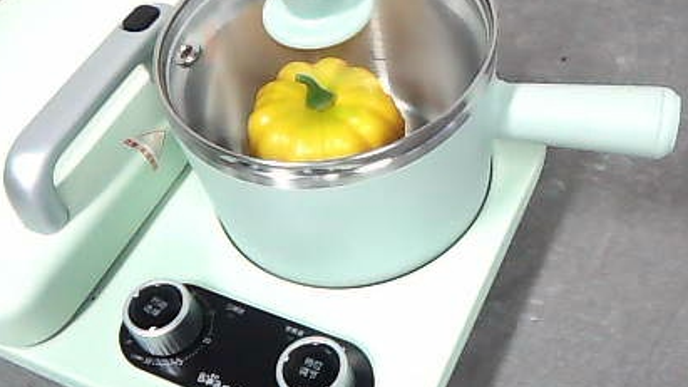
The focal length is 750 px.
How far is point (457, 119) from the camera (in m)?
0.317
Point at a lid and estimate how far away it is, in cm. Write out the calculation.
Pixel: (415, 9)
Opposite edges: (163, 94), (494, 14)
Size in the image = √((494 - 163)² + (94 - 14)²) = 341 px
Real size ≈ 15.3 cm
Distance = focal length × real size / size in the image = 750 × 15.3 / 341 = 33.7 cm
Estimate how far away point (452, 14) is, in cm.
36.0
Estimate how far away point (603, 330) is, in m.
0.411
